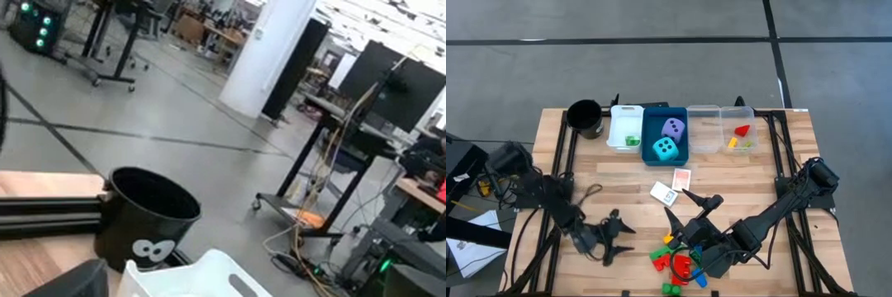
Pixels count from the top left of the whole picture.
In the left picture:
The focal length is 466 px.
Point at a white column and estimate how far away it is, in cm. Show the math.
Pixel: (272, 22)
Endpoints: (261, 16), (301, 36)
Size in pixels = √((301 − 261)² + (36 − 16)²) = 45 px
Real size ≈ 52.7 cm
Distance = focal length × real size ÷ size in pixels = 466 × 52.7 ÷ 45 = 545.7 cm
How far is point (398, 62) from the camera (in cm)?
318.2
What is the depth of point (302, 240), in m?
3.66
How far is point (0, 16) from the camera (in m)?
5.25
